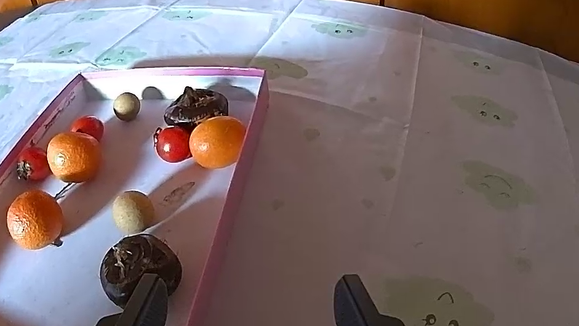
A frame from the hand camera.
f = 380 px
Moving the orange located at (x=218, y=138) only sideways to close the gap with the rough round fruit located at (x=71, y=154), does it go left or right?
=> left
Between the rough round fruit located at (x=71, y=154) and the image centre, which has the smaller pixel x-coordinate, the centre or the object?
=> the object
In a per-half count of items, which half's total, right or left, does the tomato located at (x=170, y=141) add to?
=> left
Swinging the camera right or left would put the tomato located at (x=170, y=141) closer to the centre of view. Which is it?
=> left
